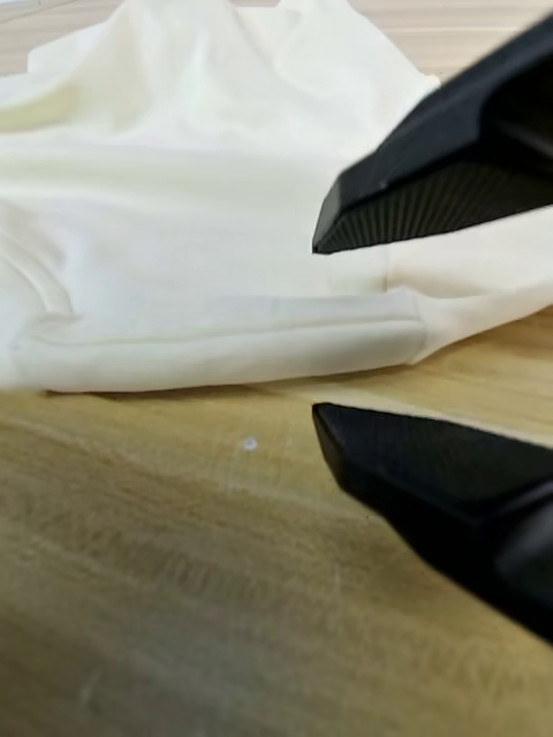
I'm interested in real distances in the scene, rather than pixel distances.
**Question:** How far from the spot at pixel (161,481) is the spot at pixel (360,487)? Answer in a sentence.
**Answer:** As the crow flies, the spot at pixel (360,487) to the spot at pixel (161,481) is 6.4 centimeters.

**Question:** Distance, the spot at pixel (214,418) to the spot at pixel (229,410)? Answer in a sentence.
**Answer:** The straight-line distance between the spot at pixel (214,418) and the spot at pixel (229,410) is 0.6 centimeters.

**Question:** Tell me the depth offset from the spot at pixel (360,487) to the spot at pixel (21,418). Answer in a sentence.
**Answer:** Along the optical axis, the spot at pixel (21,418) is offset behind the spot at pixel (360,487) by 4.7 centimeters.

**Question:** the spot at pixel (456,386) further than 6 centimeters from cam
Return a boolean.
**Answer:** True

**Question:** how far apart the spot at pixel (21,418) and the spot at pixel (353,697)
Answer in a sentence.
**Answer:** The actual distance between the spot at pixel (21,418) and the spot at pixel (353,697) is close to 12.5 centimeters.

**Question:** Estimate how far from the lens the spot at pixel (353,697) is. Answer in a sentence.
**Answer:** Judging by eye, the spot at pixel (353,697) is 8.2 centimeters from the camera.

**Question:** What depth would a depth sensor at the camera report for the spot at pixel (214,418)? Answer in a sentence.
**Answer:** The z-distance from the camera to the spot at pixel (214,418) is 11.7 centimeters.

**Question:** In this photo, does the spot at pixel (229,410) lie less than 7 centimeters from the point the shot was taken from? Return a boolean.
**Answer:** False

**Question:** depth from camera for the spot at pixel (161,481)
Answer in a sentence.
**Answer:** The spot at pixel (161,481) is at a depth of 10.3 centimeters.

